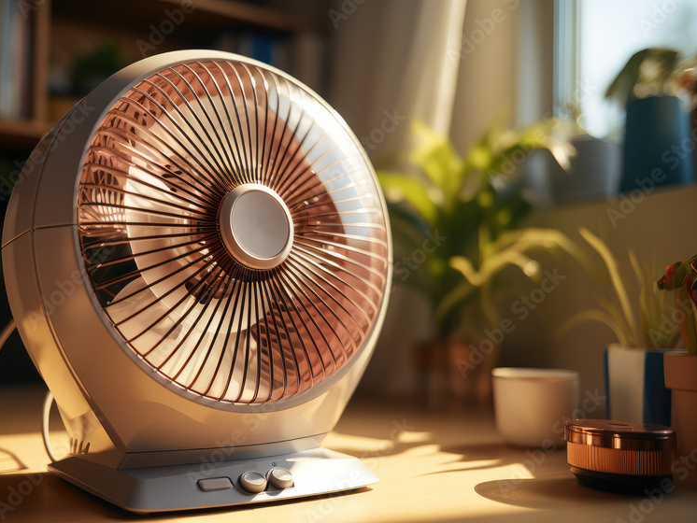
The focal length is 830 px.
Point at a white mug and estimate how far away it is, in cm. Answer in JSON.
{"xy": [533, 404], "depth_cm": 74.4}
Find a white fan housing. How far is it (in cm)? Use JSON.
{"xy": [201, 282], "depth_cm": 56.3}
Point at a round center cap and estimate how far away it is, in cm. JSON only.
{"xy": [256, 226], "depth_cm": 56.9}
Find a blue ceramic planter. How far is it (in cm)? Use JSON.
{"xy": [656, 144], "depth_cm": 97.4}
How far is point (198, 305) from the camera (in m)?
0.56
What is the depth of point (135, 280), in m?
0.55
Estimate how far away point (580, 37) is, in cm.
118.6
